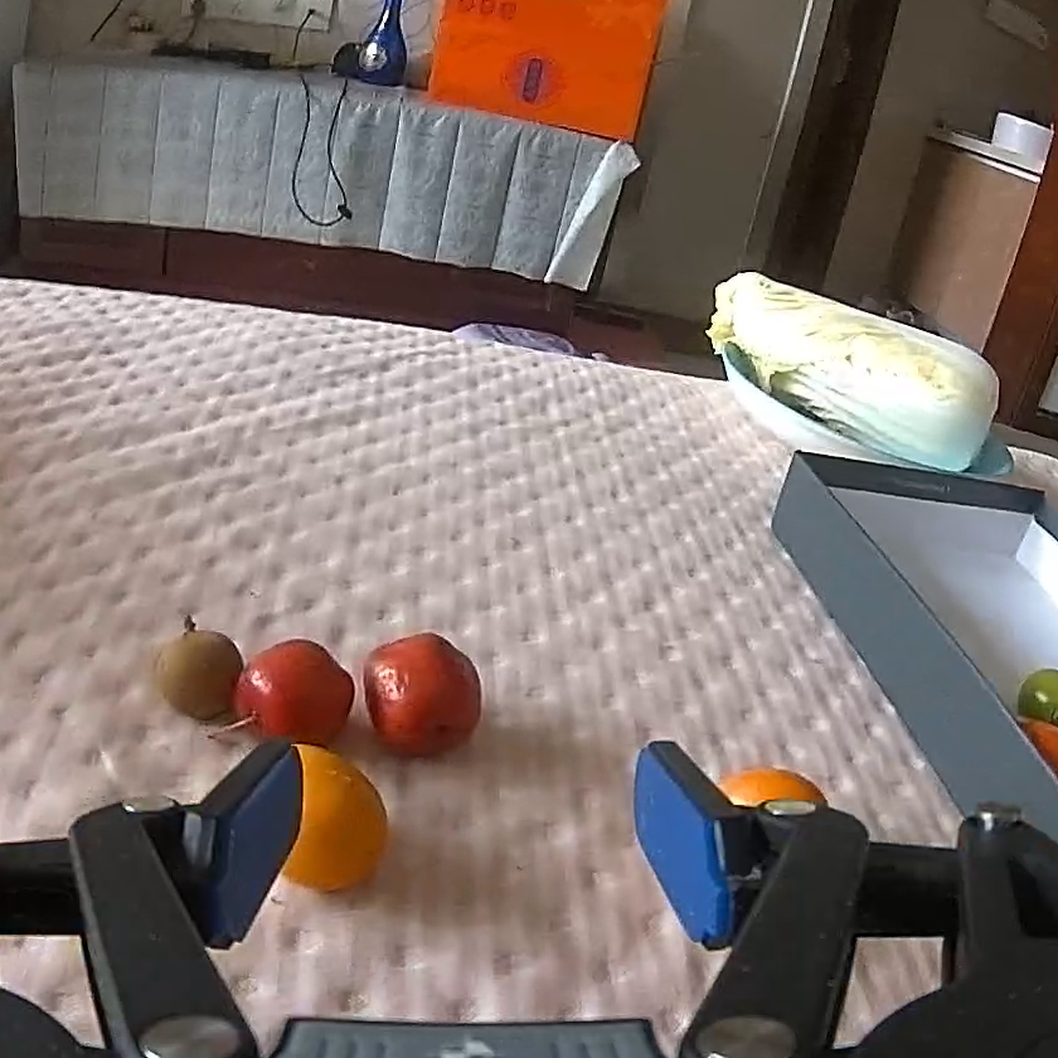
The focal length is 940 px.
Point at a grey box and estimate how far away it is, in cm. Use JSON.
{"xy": [959, 585], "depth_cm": 42.6}
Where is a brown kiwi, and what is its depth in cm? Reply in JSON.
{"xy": [195, 669], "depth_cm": 25.6}
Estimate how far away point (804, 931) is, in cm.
7.5
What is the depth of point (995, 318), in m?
2.589
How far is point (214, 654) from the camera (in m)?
0.259
